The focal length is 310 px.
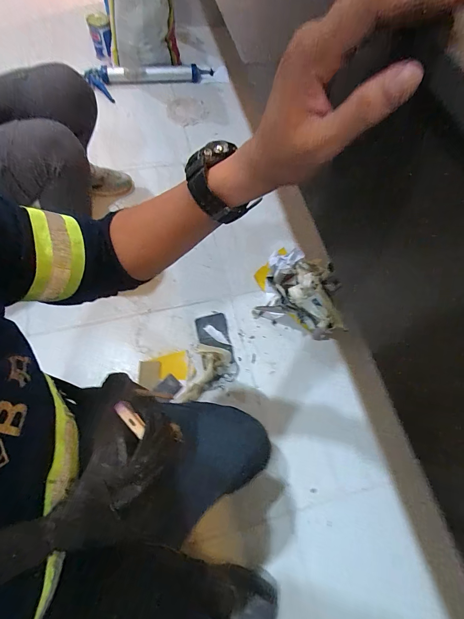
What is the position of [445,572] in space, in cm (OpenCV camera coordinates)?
(47.8, 58.8, 70.0)

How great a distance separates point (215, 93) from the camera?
1.396 meters

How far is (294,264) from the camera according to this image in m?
0.914

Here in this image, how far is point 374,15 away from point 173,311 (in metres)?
0.855

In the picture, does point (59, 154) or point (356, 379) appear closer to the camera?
point (59, 154)

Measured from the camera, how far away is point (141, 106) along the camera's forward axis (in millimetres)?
1346

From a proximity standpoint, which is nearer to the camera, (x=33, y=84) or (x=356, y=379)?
(x=33, y=84)

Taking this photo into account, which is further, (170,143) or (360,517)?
(170,143)

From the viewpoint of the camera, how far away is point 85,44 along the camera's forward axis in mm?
1387

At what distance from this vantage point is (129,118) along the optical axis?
1.380 m

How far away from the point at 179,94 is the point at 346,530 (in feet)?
5.527

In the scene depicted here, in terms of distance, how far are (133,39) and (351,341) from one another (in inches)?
53.14

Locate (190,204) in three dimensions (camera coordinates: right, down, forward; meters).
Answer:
(-0.044, -0.112, 0.333)

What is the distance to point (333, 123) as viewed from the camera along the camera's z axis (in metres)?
0.198

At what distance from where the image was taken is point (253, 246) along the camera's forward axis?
1070 mm

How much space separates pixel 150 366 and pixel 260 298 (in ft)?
1.287

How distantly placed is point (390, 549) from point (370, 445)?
0.224 meters

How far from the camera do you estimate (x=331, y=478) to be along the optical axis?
2.600 feet

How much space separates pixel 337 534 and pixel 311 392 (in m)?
0.334

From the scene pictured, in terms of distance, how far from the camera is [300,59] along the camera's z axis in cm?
18.7

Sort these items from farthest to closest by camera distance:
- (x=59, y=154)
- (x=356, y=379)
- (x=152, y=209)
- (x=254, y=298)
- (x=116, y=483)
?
(x=254, y=298) → (x=356, y=379) → (x=59, y=154) → (x=152, y=209) → (x=116, y=483)

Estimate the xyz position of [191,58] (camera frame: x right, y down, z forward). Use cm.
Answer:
(-18.8, -117.6, 146.7)

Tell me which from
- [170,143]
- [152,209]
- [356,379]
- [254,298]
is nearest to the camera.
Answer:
[152,209]
